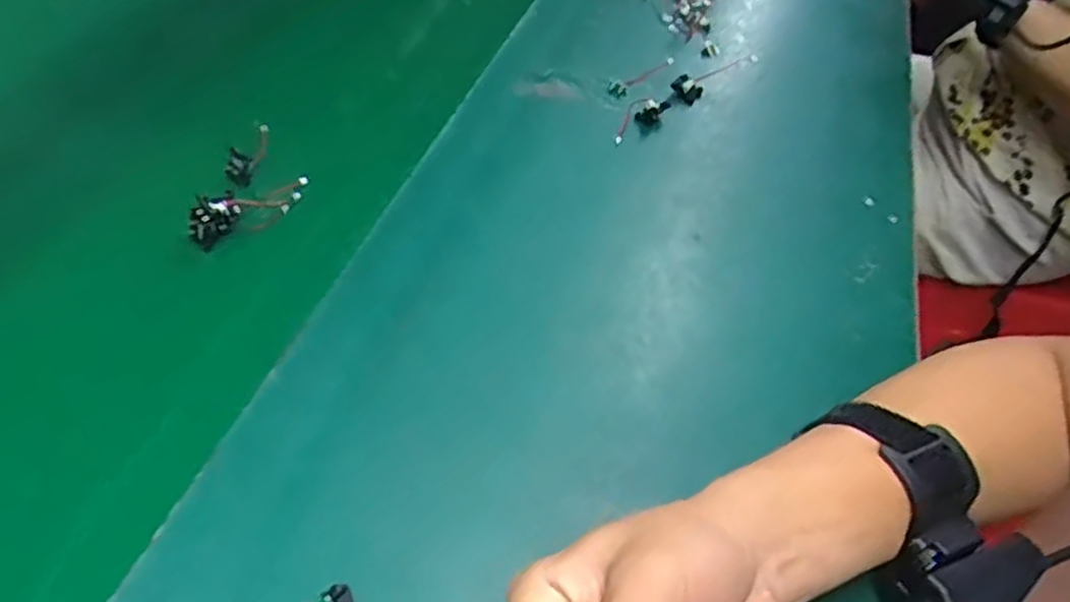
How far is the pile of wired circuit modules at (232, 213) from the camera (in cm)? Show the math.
Opposite edges: (188, 221), (302, 198)
Real size ≈ 7.6 cm
Size in the image = √((302 − 188)² + (221 − 198)²) = 116 px
Focal length ≈ 750 px
Depth = focal length × real size ÷ size in the image = 750 × 7.6 ÷ 116 = 49.1 cm
